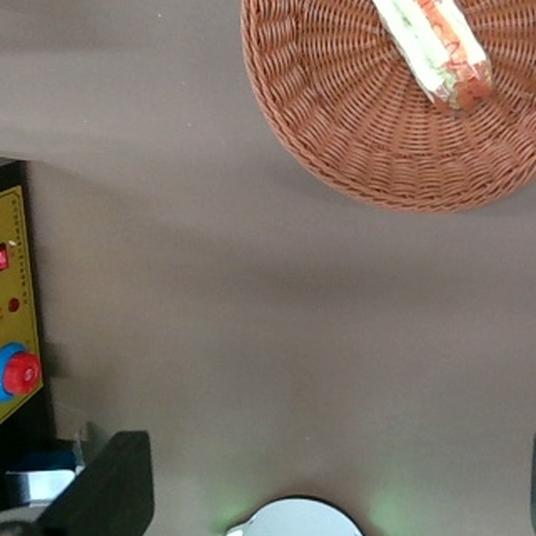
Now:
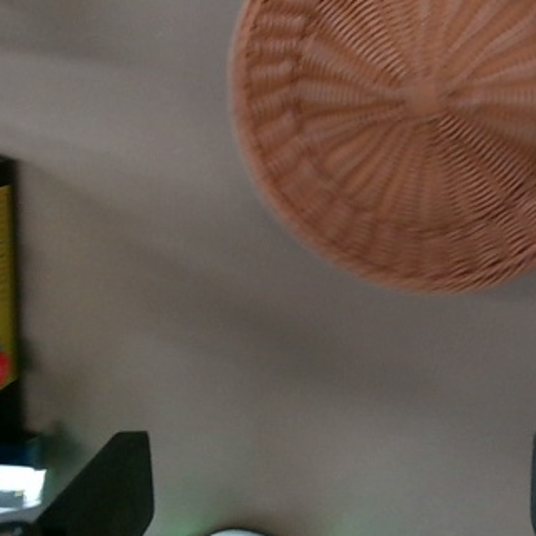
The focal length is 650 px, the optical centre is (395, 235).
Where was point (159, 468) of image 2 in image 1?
[200, 452]
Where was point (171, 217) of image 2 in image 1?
[188, 192]
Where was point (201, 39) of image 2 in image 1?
[201, 12]
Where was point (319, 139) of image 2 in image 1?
[327, 88]
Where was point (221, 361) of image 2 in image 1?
[252, 328]
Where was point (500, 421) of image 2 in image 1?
[527, 334]
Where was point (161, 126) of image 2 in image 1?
[169, 102]
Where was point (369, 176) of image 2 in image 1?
[378, 116]
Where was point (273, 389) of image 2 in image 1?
[306, 347]
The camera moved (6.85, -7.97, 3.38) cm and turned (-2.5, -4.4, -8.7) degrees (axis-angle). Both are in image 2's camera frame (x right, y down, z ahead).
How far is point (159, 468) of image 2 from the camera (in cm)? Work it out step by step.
In image 1: (200, 452)
Lens distortion: small
Corrected for the turn = (200, 452) rotated by (2.5, 4.4, 8.7) degrees = (228, 390)
Disparity in y = 390 - 468 = -78 px
Pixels from centre = 390 - 235 = 155 px
Depth = (focal length * move down - pixels from centre * move ahead) / disparity = (650 * (-7.97) - 155 * 3.38) / (-78) = (-5180.5 - 523.9) / (-78) = -5704.4 / (-78) = 73.1 cm
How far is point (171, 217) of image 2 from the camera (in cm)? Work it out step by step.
In image 1: (188, 192)
Lens distortion: small
Corrected for the turn = (188, 192) rotated by (2.5, 4.4, 8.7) degrees = (252, 138)
Disparity in x = 252 - 171 = 81 px
Pixels from centre = 252 - 395 = -143 px
Depth = (focal length * move right - pixels from centre * move ahead) / disparity = (650 * 6.85 - (-143) * 3.38) / 81 = (4452.5 - (-483.34)) / 81 = 4935.84 / 81 = 60.9 cm
